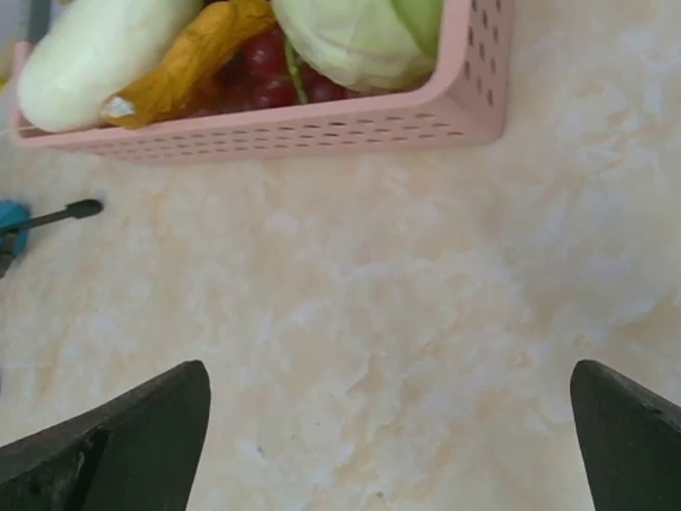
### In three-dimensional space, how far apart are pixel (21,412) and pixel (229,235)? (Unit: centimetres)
About 25 centimetres.

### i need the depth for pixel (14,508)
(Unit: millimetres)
About 75 millimetres.

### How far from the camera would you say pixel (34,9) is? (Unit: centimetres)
About 39 centimetres.

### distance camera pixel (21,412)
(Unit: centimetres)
About 50 centimetres.

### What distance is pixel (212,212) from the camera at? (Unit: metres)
About 0.40 metres.

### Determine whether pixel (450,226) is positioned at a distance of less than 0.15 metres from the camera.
No.

